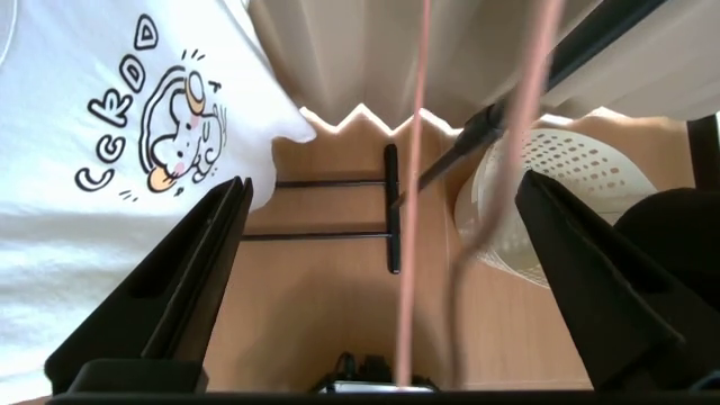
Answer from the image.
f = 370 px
> Please report the distance between the lens and pixel (334,252).
Maybe 114.8 cm.
> Pixel (433,377) to pixel (467,334), how far?
Approximately 16.2 cm.
> Tell me how far into the scene pixel (389,126) sits, measured from the camera.
The camera is 117.9 cm from pixel (389,126).
